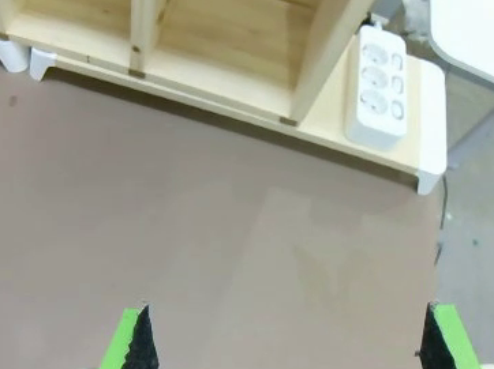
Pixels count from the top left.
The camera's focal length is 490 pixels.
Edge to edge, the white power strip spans 7.6 centimetres.
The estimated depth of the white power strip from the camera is 59.6 centimetres.
